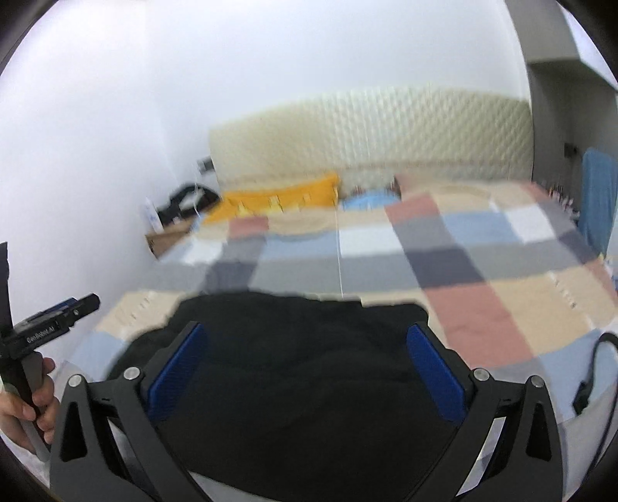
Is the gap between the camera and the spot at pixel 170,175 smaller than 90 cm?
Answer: Nope
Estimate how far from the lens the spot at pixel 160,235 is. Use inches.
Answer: 47.6 in
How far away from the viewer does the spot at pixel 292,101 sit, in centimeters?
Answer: 97.1 cm
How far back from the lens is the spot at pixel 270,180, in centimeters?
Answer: 119.0 cm
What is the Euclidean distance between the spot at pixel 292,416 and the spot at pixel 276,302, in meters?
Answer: 0.193 m
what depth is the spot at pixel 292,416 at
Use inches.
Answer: 7.7 in
